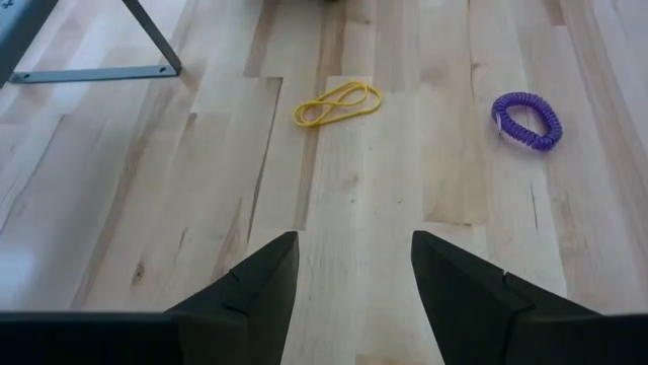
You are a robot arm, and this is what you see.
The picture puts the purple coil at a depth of 243 millimetres.
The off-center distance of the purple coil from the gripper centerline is 150 millimetres right.
